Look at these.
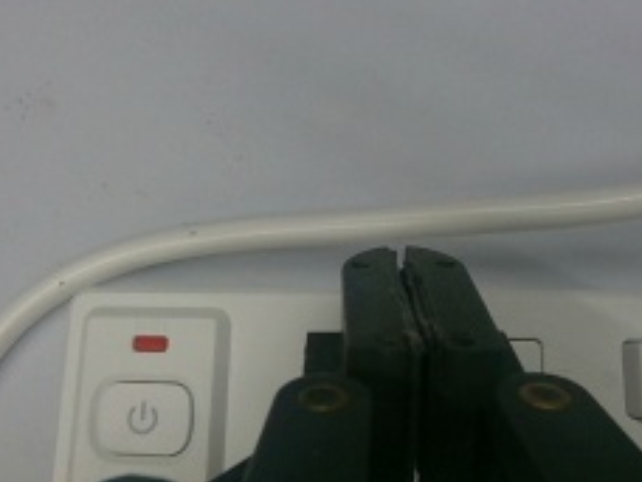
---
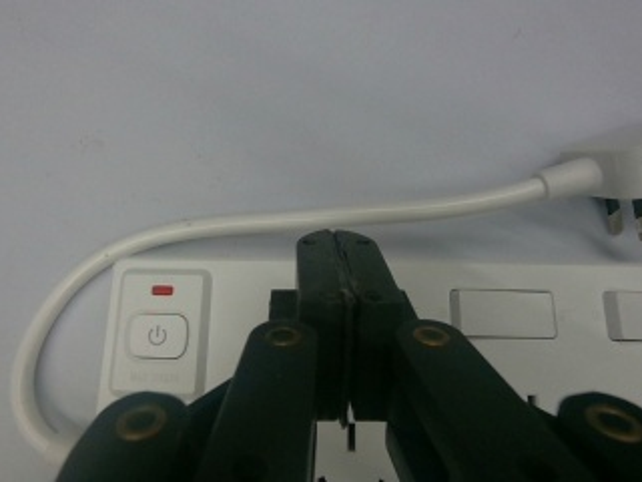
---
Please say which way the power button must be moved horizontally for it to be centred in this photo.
Right.
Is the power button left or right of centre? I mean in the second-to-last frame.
Left.
